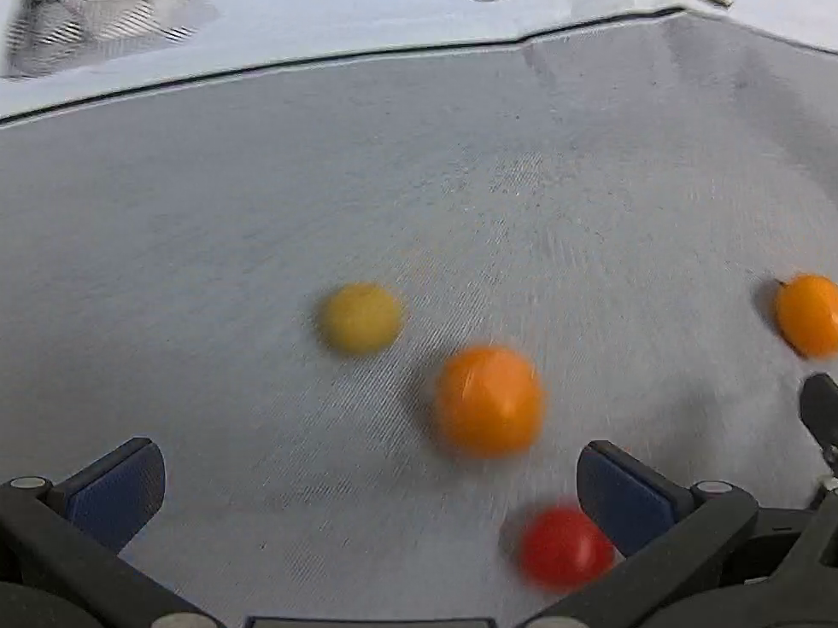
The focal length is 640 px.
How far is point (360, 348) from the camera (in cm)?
22.0
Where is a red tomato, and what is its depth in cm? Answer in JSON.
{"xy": [565, 546], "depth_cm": 18.6}
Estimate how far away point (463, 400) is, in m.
0.195
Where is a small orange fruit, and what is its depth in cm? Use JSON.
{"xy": [814, 313], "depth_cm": 22.5}
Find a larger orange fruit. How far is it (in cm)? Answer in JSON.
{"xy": [488, 401], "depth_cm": 19.5}
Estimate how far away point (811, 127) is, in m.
0.280
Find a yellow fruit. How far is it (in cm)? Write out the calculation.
Location: (360, 320)
Endpoints: (316, 319), (404, 319)
Apparent size = 404 - 316 = 88 px
Real size ~ 3.1 cm
Depth = focal length * real size / apparent size = 640 * 3.1 / 88 = 22.5 cm
